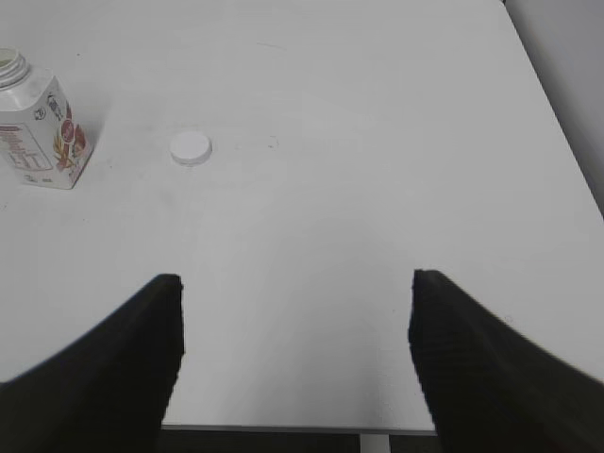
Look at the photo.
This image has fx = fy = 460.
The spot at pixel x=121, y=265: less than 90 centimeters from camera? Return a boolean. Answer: True
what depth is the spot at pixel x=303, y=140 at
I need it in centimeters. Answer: Roughly 48.8 centimeters.
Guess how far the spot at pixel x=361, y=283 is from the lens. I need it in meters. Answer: I'd say 0.391 meters.
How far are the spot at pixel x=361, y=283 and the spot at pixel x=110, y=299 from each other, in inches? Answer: Around 8.0 inches, point to point.
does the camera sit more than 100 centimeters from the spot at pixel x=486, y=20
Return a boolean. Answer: False
